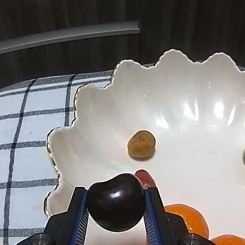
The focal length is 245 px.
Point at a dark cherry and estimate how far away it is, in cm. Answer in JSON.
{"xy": [116, 207], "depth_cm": 11.0}
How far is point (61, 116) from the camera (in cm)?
30.1
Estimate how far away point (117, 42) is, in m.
0.687
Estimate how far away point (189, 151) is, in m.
0.250
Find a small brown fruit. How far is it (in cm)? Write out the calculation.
Location: (142, 143)
Edges: (140, 160), (142, 130)
Size in pixels = √((142 − 140)² + (160 − 130)²) = 30 px
Real size ≈ 3.0 cm
Depth = focal length × real size / size in pixels = 245 × 3.0 / 30 = 24.5 cm
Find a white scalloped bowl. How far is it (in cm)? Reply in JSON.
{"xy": [198, 99], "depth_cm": 27.6}
